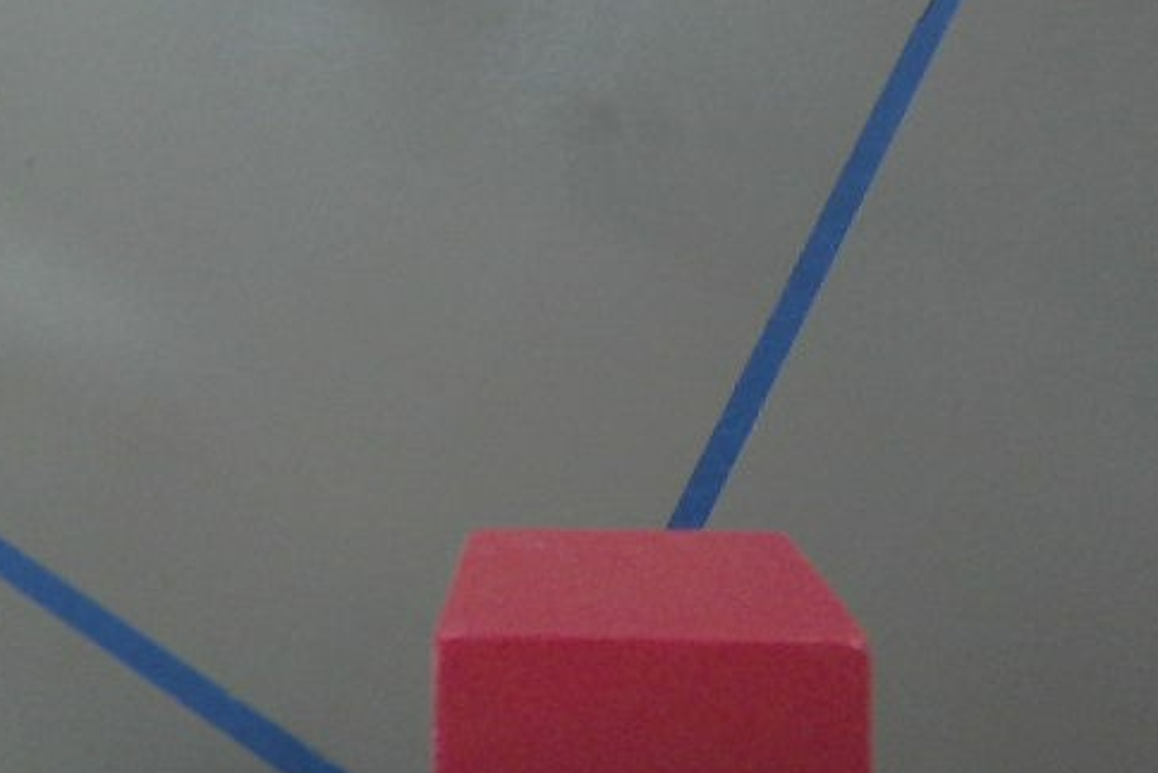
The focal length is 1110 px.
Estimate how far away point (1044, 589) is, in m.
0.308
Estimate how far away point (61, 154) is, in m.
0.423
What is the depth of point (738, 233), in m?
0.361
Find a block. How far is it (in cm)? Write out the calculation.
Location: (632, 673)
Edge pixels: (436, 673), (869, 673)
Span in the image = 869 − 436 = 433 px
Physical span ≈ 3.8 cm
Depth = focal length × physical span / span in the image = 1110 × 3.8 / 433 = 9.7 cm
